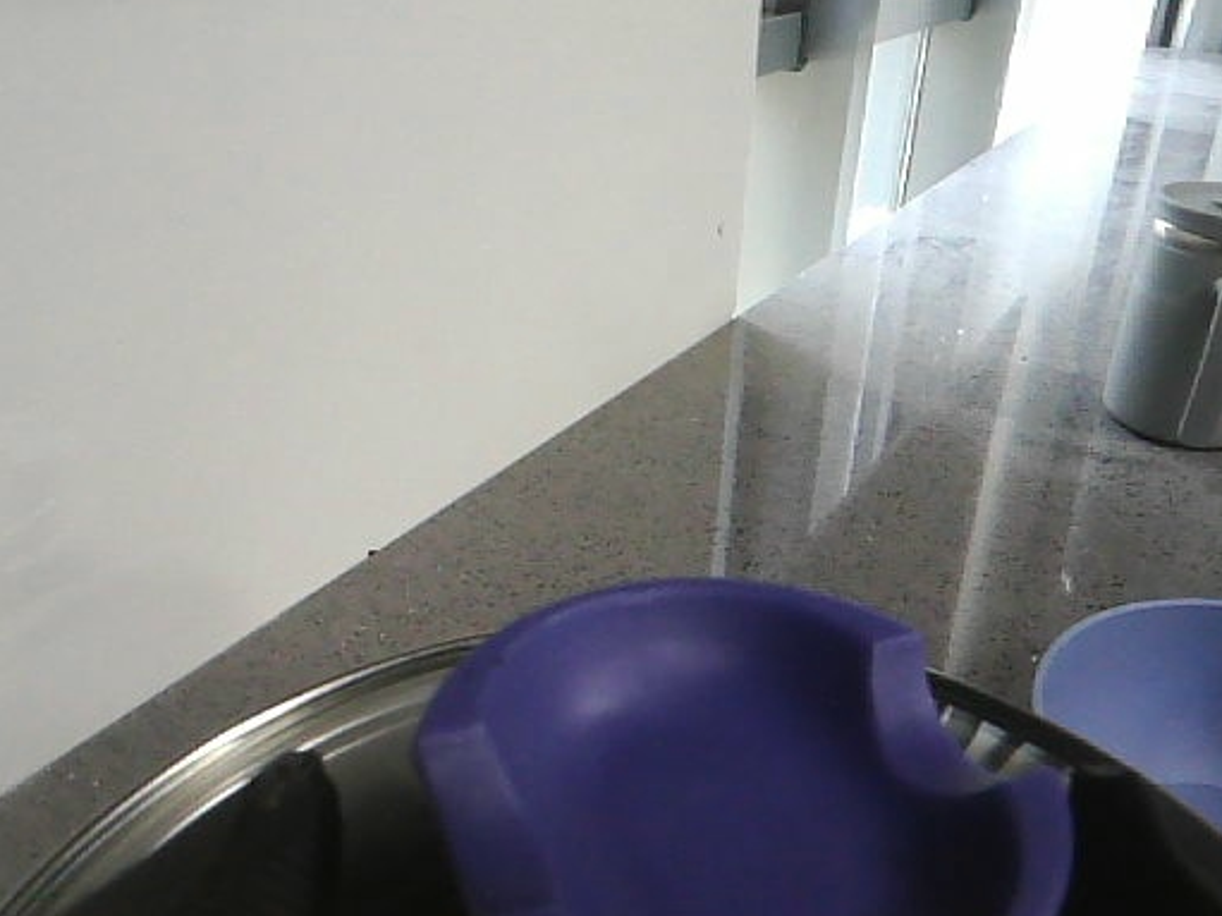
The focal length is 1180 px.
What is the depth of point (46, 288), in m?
0.314
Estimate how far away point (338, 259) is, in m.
0.411
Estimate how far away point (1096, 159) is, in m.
1.242
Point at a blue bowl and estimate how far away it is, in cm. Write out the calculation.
Pixel: (718, 823)
Endpoints: (443, 819), (1067, 819)
Apparent size = 1067 - 443 = 624 px
Physical size: about 5.6 cm
Depth = focal length * physical size / apparent size = 1180 * 5.6 / 624 = 10.6 cm
